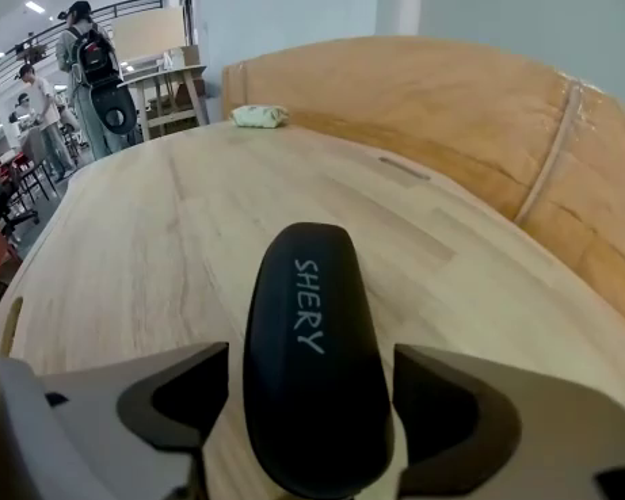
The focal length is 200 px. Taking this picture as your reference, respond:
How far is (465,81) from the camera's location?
0.783 feet

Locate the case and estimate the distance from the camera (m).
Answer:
(315,338), 0.101 m

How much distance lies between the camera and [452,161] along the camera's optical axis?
32.8 centimetres

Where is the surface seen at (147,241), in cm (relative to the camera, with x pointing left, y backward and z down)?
(19.2, -19.6, -0.8)

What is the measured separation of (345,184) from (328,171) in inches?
2.12

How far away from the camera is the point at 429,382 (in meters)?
0.07

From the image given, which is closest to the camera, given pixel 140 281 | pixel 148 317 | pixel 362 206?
pixel 148 317

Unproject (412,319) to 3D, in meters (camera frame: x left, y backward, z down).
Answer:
(-0.080, -0.150, 0.055)

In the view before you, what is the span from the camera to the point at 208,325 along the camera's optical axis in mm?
138

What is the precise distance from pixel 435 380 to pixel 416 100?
45.8cm

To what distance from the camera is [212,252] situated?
0.19m

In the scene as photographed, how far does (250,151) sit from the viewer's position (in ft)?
1.33

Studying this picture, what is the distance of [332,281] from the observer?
0.12 m

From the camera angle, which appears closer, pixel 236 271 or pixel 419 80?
pixel 236 271

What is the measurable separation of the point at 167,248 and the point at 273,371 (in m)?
0.18

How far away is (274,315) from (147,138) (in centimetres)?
155.6

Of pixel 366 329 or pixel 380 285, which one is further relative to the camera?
pixel 380 285

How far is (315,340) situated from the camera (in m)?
0.10
